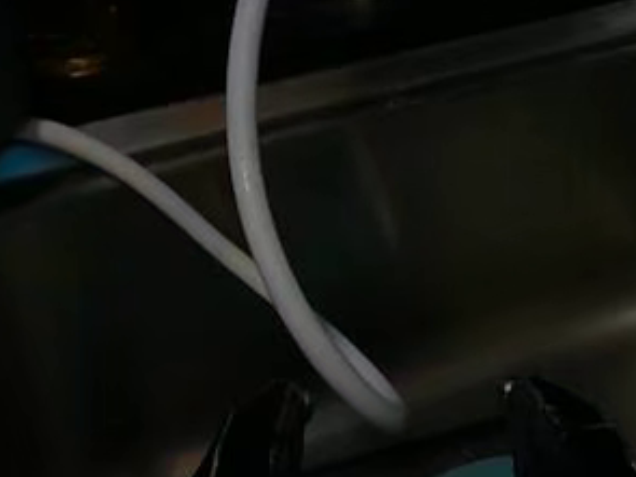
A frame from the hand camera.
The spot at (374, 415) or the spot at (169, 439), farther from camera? spot at (169, 439)
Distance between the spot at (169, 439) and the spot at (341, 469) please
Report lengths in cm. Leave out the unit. 9.7
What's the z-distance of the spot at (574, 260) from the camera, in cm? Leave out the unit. 53.3
